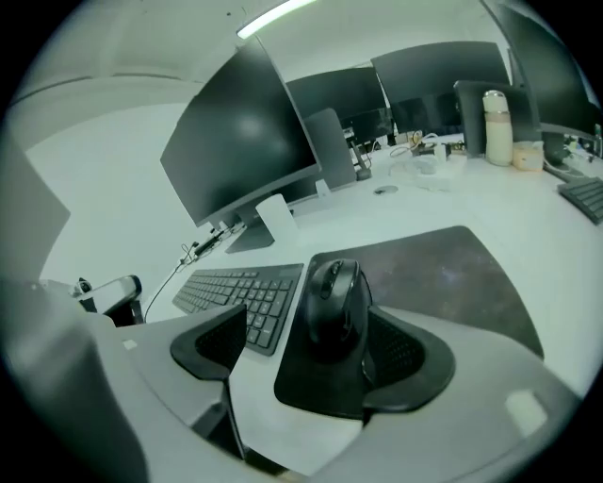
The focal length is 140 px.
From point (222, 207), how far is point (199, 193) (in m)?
0.109

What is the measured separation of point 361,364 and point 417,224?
21.8 cm

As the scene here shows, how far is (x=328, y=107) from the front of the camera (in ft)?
1.562

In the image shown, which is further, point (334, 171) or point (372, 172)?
point (372, 172)

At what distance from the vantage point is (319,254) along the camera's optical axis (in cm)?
24.1

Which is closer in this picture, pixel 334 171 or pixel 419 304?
pixel 419 304

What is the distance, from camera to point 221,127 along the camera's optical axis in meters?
0.253

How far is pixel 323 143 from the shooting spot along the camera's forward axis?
1.255 feet

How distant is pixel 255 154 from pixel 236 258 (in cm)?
27.4

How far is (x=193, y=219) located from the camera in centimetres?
48.9

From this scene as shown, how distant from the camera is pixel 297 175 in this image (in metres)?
0.280

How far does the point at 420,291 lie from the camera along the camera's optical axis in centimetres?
12.1

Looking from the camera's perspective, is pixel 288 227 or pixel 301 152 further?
pixel 288 227

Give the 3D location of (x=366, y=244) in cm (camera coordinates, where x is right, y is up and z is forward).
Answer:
(10.1, -1.1, 21.5)

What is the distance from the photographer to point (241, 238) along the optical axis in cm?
47.5

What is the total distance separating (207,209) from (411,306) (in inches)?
21.81

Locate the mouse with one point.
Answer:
(333, 296)

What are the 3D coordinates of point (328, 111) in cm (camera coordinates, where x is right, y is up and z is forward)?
(7.3, 35.5, 32.1)
